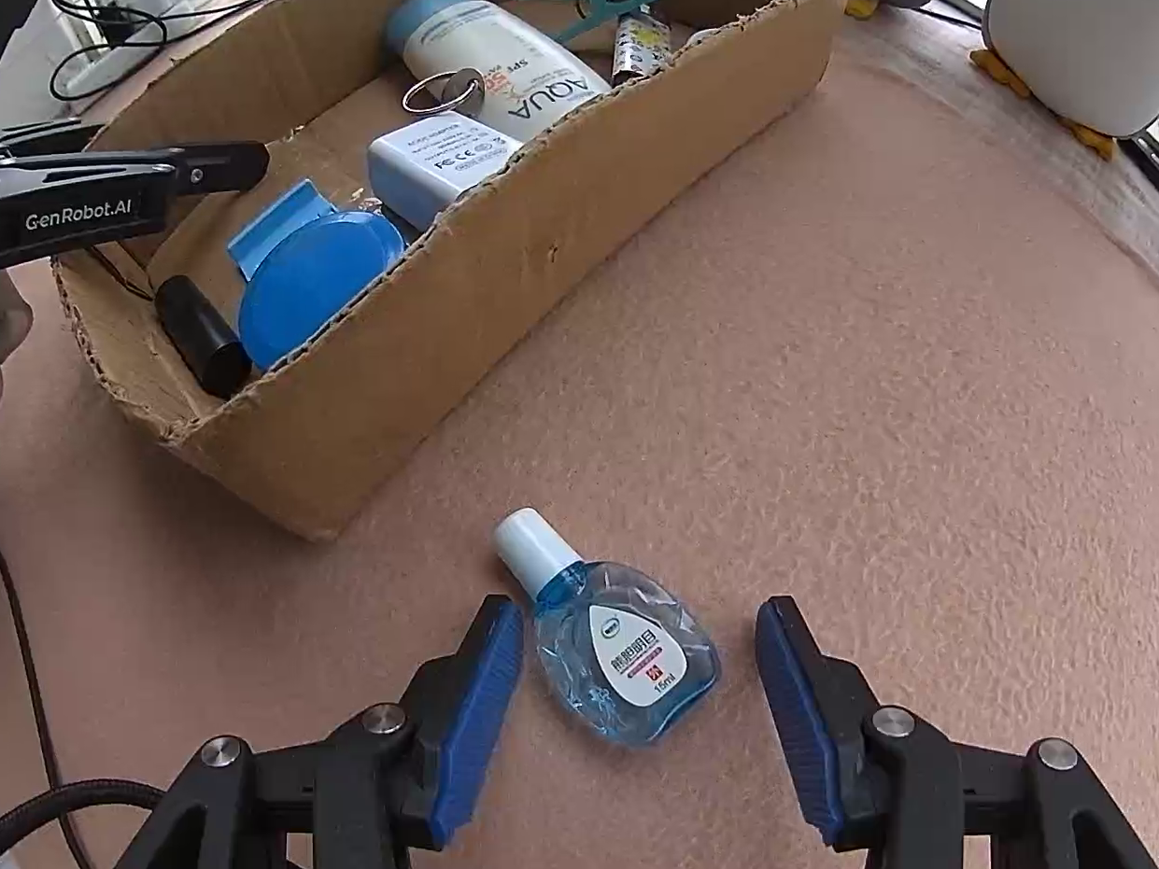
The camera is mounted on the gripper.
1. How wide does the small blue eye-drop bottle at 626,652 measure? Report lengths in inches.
Around 1.1 in across.
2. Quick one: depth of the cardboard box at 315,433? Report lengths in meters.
0.091 m.
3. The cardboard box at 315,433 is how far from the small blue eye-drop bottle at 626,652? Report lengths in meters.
0.071 m or so.
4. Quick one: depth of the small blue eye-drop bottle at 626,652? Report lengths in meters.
I'd estimate 0.107 m.
